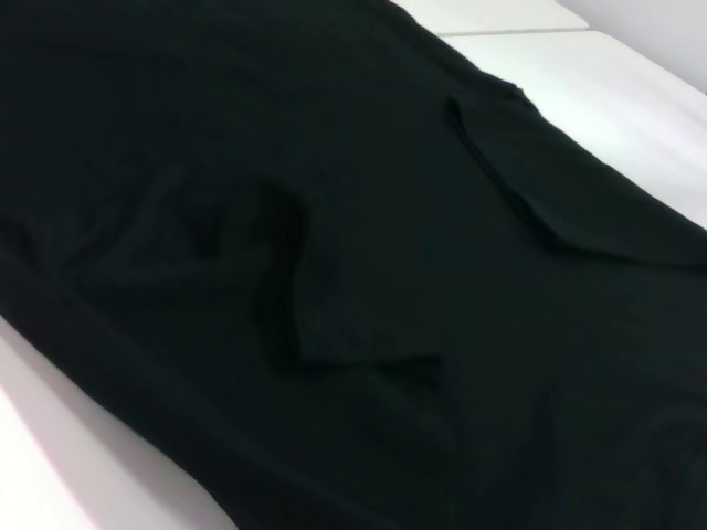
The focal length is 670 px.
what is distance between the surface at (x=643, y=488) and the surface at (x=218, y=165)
Around 250 millimeters, point to point.

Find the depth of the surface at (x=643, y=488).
About 286 millimeters from the camera.

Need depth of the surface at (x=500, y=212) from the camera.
That's 421 millimeters.

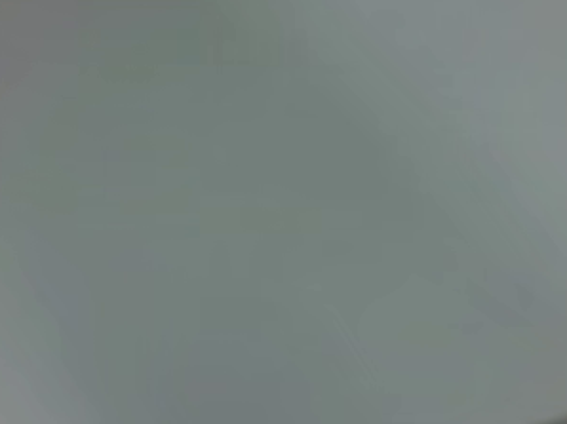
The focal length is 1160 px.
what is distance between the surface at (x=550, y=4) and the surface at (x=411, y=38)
Around 140 millimeters, point to point.

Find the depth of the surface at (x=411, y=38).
About 689 millimeters from the camera.

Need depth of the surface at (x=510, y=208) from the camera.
That's 555 millimeters.

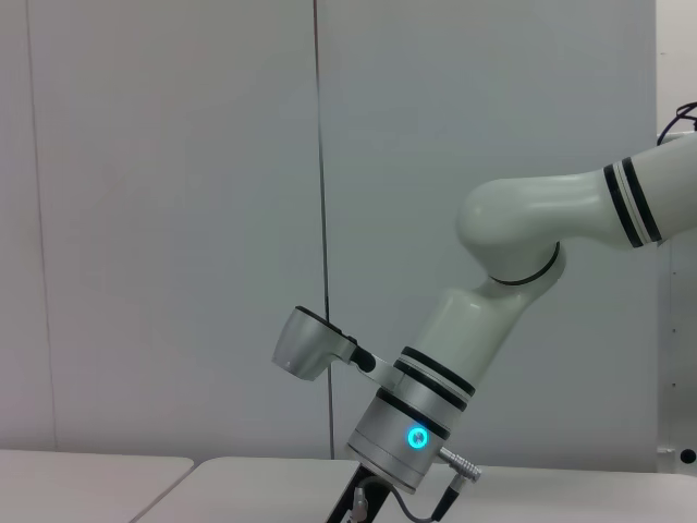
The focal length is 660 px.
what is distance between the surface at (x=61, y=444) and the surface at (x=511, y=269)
Around 678 millimeters, point to point.

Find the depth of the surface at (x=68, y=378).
About 870 millimeters from the camera.

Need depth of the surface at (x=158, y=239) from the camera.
That's 824 millimeters.

